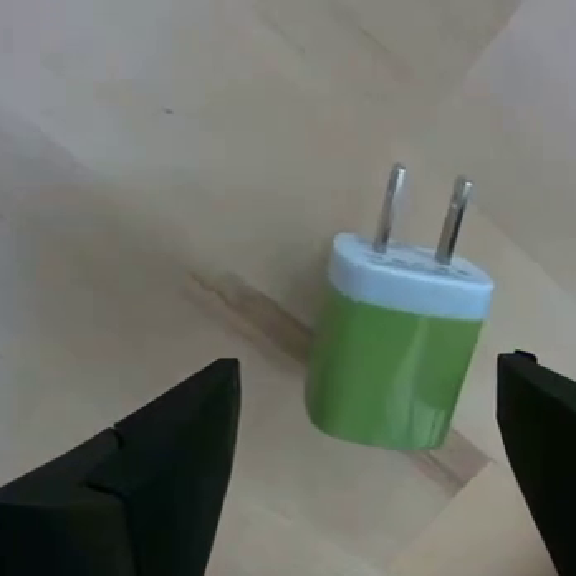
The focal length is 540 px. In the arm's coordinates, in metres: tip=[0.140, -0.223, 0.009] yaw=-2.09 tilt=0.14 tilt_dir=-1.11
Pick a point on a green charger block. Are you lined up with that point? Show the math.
Green charger block: pixel (401, 351)
Going straight down, the gripper lands at: (381, 386)
Error right in the image ≈ 0.004 m
Error up in the image ≈ 0.008 m
Image right, in the arm's axes = (cos(yaw), sin(yaw)) = (cos(-2.09), sin(-2.09)) = (-0.496, -0.868)
Image up, in the arm's axes = (-sin(yaw), cos(yaw)) = (0.868, -0.496)
Move = error right · image right + error up · image up = 0.004 · (-0.496, -0.868) + 0.008 · (0.868, -0.496) = (0.005, -0.007) m
Target = tip + move = (0.140, -0.223) + (0.005, -0.007) = (0.145, -0.230) m
Distance to move = √(0.005² + (-0.007)²) = 0.009 m
Lined up (within 0.02 m)? 0.009 < 0.02, so yes
